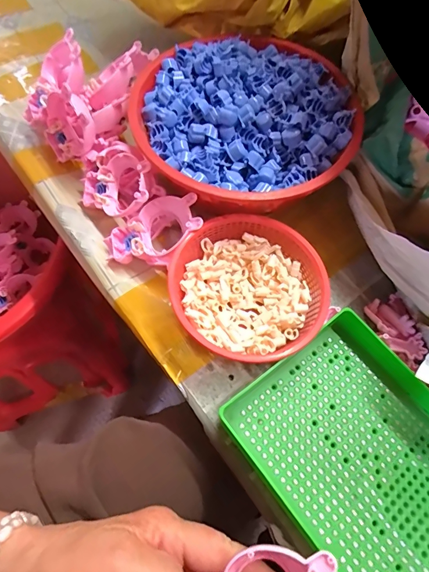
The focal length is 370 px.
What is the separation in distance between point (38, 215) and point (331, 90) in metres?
0.586

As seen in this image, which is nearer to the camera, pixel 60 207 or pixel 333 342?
pixel 333 342

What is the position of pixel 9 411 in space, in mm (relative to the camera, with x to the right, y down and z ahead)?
(-447, 274, 799)

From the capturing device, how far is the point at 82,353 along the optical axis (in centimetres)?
76.8

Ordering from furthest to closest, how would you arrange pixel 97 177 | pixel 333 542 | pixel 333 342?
1. pixel 97 177
2. pixel 333 342
3. pixel 333 542

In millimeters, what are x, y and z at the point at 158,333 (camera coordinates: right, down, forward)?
(-51, 44, 337)

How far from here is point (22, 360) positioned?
0.663 m

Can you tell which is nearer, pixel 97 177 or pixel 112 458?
pixel 112 458

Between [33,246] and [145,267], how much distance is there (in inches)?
17.22

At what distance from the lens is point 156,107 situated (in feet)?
1.189

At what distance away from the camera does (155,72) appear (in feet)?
1.249

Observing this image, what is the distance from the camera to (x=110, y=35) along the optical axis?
0.589 m

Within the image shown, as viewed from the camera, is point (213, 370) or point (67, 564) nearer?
point (67, 564)

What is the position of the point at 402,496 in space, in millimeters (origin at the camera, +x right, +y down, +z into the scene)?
(144, 161, 280)

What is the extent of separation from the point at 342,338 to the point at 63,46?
1.349ft

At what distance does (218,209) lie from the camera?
0.347 metres

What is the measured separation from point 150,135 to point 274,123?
123 mm

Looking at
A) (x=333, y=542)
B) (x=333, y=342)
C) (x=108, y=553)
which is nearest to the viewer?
(x=108, y=553)

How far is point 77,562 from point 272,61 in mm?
441

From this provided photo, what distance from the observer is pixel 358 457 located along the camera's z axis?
291 millimetres

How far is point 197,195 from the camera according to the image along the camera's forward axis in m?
0.340

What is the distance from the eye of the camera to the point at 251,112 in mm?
352

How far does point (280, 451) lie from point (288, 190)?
21.5 centimetres
